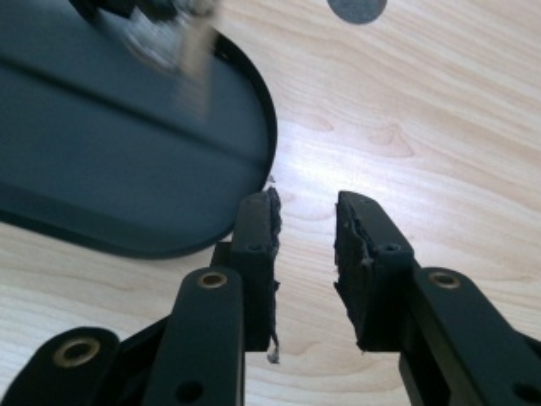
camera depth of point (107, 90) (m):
0.24
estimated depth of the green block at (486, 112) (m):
can't see any green block
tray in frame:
1
